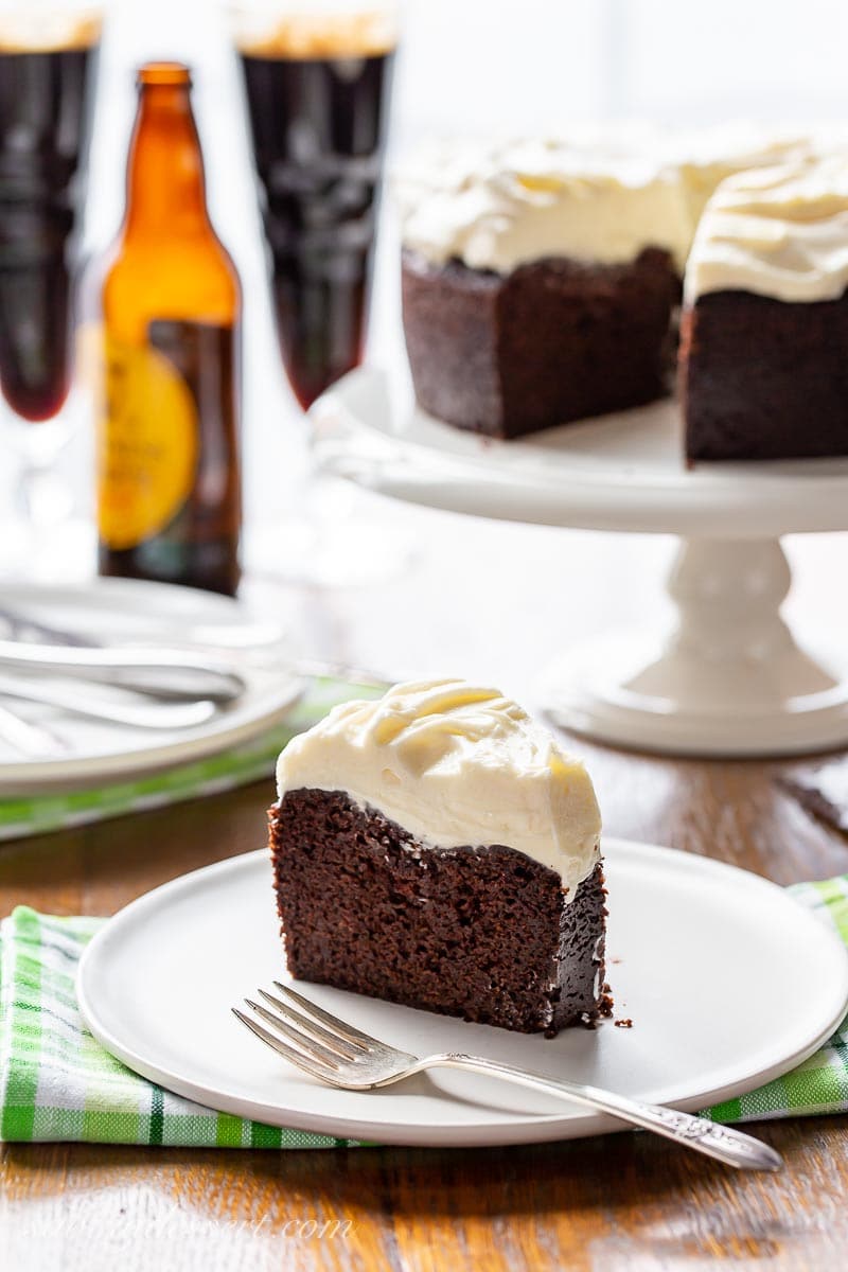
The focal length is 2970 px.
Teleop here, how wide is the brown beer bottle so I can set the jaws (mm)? 61 mm, roughly.
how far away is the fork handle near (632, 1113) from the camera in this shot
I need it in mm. I'd say 779 mm.
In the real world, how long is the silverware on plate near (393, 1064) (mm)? 156 mm end to end.
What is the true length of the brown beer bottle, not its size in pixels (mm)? It comes to about 212 mm.
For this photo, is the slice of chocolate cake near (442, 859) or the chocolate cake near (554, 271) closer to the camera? Closer: the slice of chocolate cake
